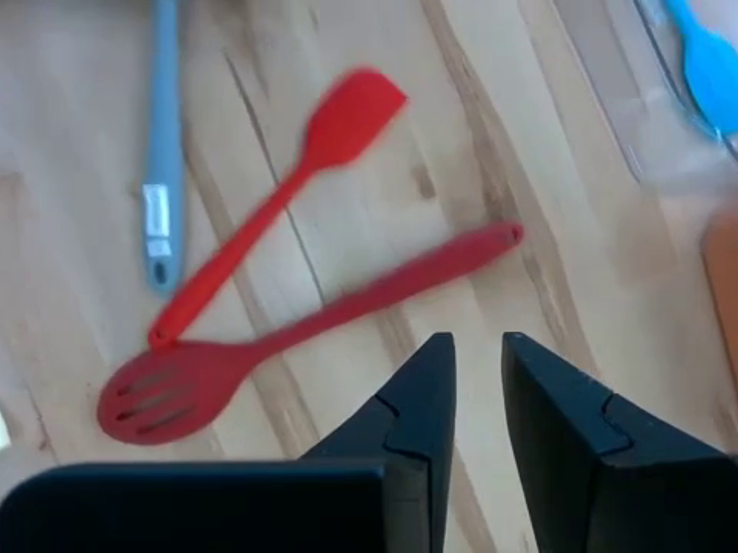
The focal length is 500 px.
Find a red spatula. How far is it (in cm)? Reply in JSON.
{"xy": [362, 102], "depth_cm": 29.6}
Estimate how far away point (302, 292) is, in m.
0.299
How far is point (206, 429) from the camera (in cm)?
29.6
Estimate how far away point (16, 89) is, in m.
0.280
